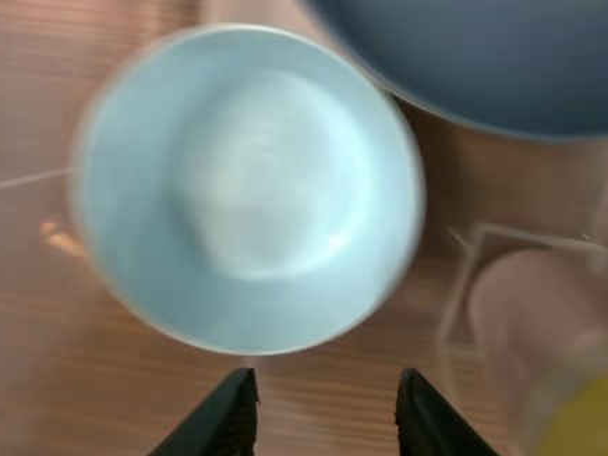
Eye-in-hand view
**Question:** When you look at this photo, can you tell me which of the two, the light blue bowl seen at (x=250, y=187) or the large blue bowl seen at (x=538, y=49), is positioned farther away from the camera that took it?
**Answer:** The light blue bowl

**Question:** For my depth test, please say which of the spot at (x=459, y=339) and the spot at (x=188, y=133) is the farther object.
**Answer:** The spot at (x=459, y=339)

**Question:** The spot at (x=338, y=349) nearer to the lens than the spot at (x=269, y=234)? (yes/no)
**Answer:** No

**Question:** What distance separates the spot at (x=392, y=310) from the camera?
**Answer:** Around 242 mm

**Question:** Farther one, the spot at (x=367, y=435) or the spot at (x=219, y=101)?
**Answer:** The spot at (x=367, y=435)

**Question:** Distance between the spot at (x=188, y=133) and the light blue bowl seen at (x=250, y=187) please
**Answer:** Around 37 mm

